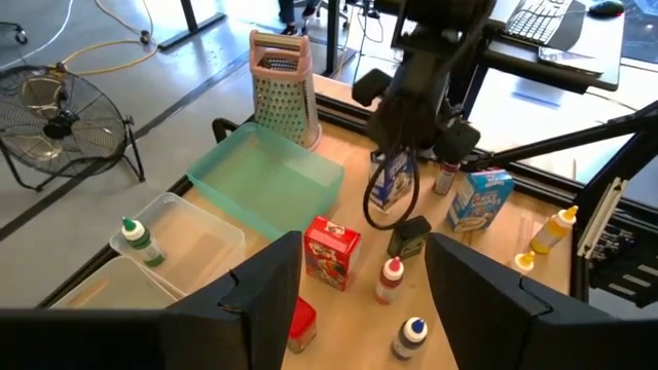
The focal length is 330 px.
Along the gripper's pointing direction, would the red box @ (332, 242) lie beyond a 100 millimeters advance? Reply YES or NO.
YES
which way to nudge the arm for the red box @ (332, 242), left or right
Left
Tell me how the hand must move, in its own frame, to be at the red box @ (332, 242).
11 millimeters left, then 175 millimeters down, then 317 millimeters forward
